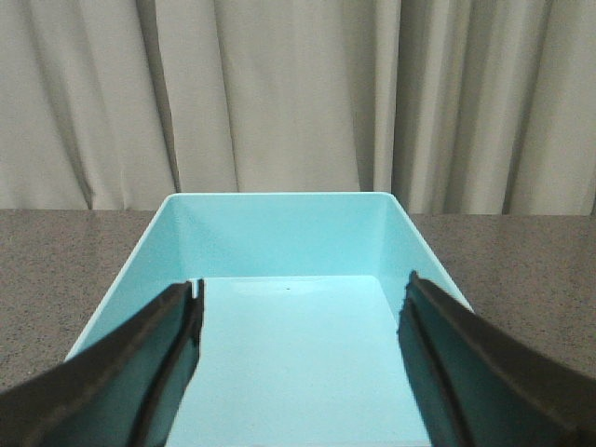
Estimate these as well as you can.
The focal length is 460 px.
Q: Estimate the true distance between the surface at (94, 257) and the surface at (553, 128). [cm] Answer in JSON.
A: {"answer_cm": 65}
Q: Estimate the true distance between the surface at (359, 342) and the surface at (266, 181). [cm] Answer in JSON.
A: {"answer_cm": 33}
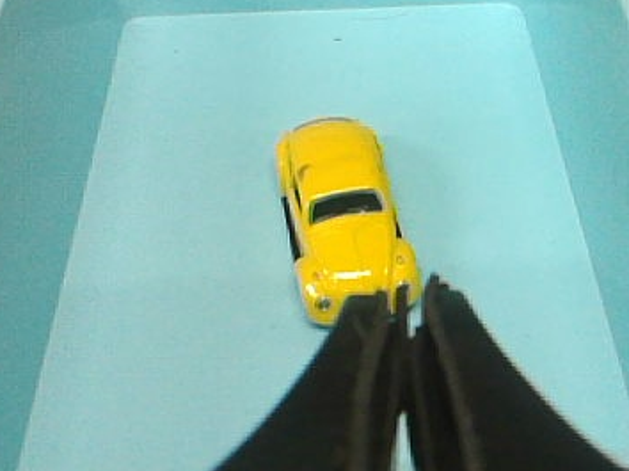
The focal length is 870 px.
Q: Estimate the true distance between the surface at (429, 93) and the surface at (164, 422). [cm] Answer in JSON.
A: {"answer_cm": 20}
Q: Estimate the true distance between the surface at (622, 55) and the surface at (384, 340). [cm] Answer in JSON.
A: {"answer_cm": 24}
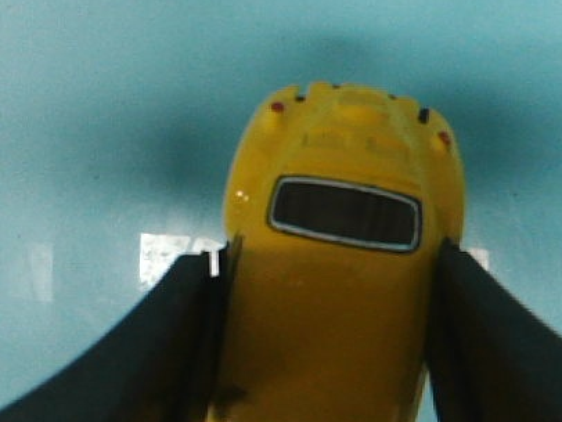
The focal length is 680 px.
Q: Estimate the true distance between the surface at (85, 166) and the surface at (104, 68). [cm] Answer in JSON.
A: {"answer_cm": 3}
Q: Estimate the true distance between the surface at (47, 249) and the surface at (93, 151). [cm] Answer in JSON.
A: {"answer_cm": 3}
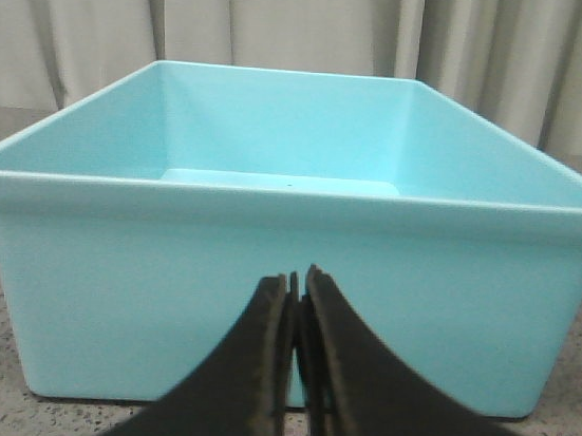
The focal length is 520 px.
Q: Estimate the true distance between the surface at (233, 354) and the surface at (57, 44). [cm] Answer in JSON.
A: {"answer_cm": 67}
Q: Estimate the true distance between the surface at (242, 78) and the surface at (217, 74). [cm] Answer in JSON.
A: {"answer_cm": 2}
